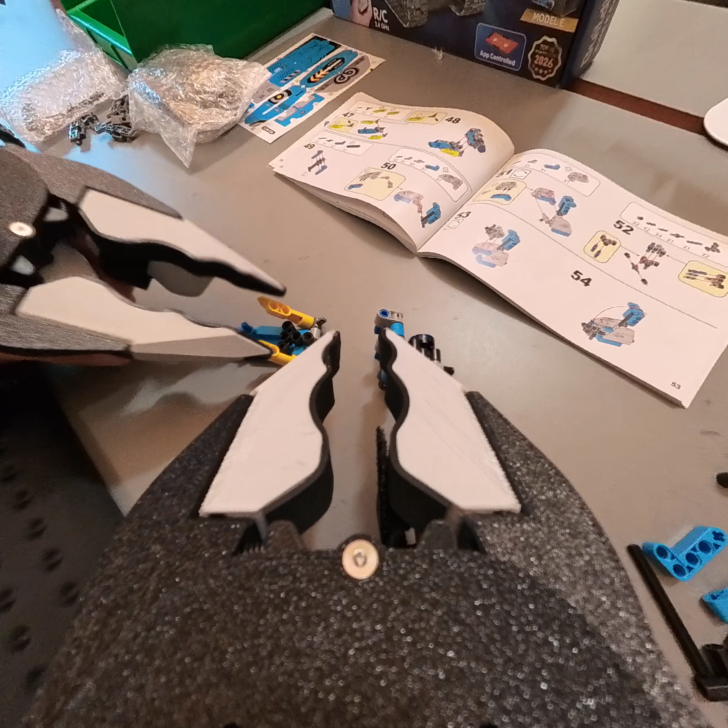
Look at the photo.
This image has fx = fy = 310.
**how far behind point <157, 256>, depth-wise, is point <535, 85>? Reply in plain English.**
Something like 4.8 inches.

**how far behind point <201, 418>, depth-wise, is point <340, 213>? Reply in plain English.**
Something like 2.2 inches.

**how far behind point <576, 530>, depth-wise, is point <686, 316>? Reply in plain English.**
Something like 4.9 inches.

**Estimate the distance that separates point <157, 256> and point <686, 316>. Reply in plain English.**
It's about 12.1 inches.

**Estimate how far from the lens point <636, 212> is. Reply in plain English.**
Roughly 8.4 inches.

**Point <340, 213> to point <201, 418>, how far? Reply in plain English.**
I'd say 7.7 inches.

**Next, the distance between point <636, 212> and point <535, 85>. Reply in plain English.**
They're about 6.9 inches apart.

